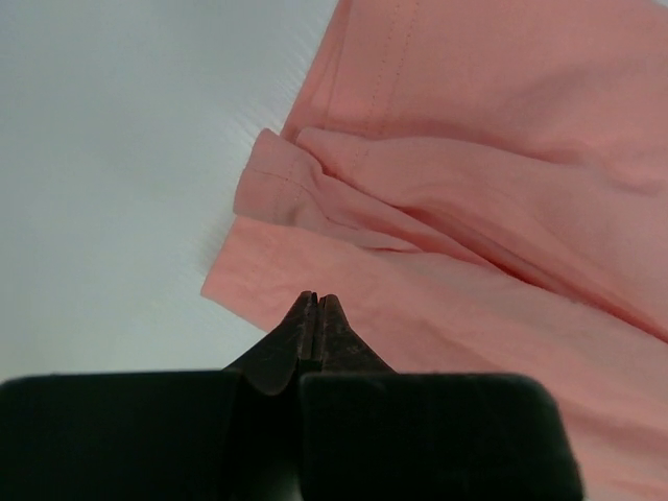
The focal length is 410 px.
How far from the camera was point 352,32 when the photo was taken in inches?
6.19

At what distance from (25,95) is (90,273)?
9.9 cm

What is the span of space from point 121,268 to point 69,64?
0.11 m

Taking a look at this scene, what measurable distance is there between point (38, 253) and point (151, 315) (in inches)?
3.08

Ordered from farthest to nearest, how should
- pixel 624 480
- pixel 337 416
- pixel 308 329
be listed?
pixel 624 480, pixel 308 329, pixel 337 416

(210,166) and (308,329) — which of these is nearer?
(308,329)

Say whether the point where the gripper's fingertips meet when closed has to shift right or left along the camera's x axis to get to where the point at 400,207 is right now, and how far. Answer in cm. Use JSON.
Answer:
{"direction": "right", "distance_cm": 3.2}

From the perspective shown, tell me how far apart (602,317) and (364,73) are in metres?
0.14

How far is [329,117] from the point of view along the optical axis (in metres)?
0.17

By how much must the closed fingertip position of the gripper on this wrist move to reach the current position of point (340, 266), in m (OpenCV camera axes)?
(0.008, -0.011, 0.047)

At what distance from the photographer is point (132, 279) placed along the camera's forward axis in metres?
0.23

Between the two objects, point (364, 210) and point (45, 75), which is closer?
point (364, 210)

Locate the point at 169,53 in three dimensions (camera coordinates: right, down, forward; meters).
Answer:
(-0.074, -0.089, 0.178)

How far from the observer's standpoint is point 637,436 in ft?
0.65

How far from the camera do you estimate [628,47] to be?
142mm

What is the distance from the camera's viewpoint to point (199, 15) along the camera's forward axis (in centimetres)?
16.9

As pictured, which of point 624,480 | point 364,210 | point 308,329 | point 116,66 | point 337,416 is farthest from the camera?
point 624,480

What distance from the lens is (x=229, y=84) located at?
0.18 metres

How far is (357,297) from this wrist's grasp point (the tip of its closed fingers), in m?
0.05

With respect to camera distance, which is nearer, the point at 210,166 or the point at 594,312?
the point at 594,312

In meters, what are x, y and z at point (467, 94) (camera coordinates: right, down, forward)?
(0.051, -0.063, 0.158)

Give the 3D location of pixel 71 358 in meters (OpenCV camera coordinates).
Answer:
(-0.181, 0.069, 0.275)

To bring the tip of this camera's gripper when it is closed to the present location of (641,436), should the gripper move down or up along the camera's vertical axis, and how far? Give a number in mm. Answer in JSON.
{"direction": "down", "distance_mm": 71}

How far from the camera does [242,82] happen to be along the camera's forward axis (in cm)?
17.6

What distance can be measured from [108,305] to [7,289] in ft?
0.25

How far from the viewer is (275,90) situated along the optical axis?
6.87 inches

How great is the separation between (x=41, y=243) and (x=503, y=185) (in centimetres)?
25.4
